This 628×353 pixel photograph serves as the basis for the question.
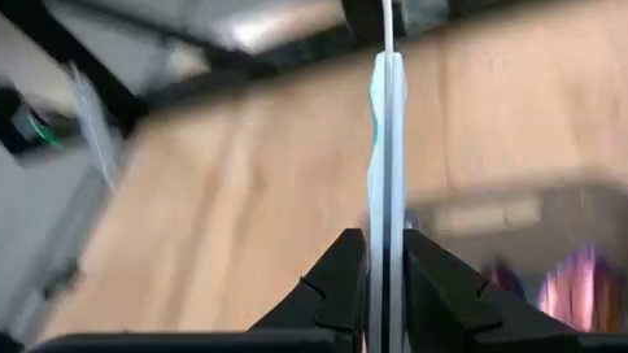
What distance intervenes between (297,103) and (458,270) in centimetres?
41.3

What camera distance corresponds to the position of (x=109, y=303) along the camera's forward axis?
0.42m

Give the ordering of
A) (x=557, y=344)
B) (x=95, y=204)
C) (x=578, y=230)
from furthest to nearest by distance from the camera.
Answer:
1. (x=95, y=204)
2. (x=578, y=230)
3. (x=557, y=344)

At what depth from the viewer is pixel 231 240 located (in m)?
0.40

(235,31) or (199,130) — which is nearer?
(199,130)

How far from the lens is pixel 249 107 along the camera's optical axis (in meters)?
0.52

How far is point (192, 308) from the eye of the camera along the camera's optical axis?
369 mm

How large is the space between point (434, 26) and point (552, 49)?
4.87 inches

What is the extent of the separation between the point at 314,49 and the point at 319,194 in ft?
0.65

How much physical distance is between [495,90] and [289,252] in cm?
22.5

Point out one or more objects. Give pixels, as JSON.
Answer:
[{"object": "thin pale utensil handle", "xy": [386, 158]}]

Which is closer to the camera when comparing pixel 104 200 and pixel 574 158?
pixel 574 158

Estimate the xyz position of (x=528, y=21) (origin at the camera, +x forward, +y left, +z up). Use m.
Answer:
(0.385, -0.204, 0.147)

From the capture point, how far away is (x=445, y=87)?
1.262 ft

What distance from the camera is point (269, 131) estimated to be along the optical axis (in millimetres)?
468

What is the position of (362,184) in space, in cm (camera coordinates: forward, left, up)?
(36.2, -4.2, -0.7)

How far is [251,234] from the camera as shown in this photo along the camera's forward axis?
1.278 ft

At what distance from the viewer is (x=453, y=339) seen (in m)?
0.06
